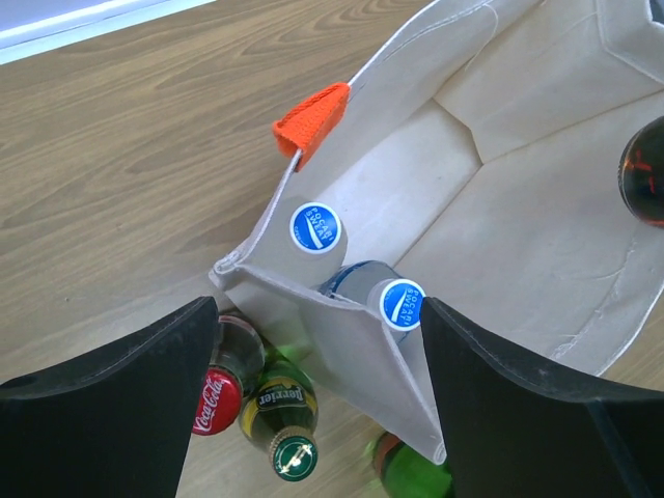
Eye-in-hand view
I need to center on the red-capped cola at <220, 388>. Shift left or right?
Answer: left
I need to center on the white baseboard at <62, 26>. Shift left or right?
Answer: left
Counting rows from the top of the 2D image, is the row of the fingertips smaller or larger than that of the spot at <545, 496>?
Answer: smaller
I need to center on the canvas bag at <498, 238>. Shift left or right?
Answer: right
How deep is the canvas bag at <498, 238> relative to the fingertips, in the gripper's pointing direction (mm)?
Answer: 174 mm
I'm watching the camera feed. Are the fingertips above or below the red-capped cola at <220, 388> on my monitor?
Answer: above
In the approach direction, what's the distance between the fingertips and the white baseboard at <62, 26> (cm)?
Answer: 35.0 cm
